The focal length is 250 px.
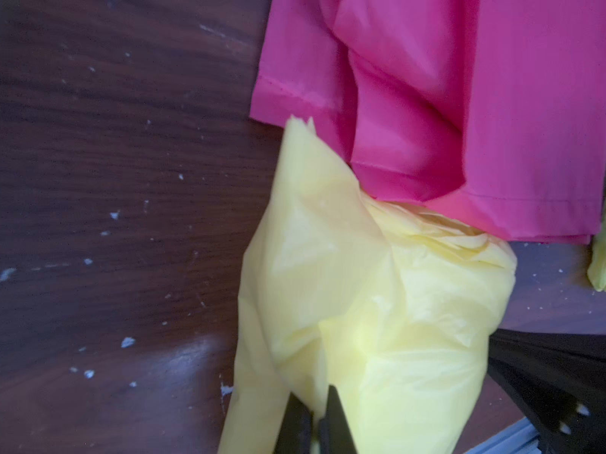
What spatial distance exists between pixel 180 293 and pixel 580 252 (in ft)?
1.294

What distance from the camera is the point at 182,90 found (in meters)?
0.113

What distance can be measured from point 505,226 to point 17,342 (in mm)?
221

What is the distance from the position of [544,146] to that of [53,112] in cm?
22.0

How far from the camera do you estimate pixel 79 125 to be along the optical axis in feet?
0.336

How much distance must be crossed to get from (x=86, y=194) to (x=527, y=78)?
7.87 inches

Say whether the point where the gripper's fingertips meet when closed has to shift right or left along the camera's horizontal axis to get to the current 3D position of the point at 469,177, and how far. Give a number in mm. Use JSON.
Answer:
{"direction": "right", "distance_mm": 69}

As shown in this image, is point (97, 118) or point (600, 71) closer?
point (97, 118)

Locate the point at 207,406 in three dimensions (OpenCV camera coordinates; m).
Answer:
(-0.050, 0.089, 0.132)

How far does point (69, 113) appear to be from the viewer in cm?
10.1

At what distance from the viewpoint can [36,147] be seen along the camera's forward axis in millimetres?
99

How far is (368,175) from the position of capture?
0.409 feet

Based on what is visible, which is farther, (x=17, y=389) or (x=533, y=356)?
(x=533, y=356)

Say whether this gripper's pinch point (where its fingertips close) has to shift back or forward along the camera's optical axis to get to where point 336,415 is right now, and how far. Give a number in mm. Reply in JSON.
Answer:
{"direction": "back", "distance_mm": 21}

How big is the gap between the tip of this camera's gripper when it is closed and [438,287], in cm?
8.3

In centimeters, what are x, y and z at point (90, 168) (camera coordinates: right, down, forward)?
(-8.2, -2.1, 10.5)

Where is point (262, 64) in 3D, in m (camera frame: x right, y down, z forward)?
(-0.018, -0.068, 0.120)

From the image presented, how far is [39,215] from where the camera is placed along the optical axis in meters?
0.101

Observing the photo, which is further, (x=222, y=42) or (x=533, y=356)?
(x=533, y=356)

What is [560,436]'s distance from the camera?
13.2 centimetres

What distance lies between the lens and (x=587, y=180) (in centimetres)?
14.9

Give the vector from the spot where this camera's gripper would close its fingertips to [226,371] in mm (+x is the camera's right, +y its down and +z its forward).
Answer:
(-46, 16, 42)

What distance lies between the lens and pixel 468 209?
11.9 centimetres

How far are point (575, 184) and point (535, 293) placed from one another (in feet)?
0.485

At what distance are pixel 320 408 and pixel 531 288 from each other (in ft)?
0.902
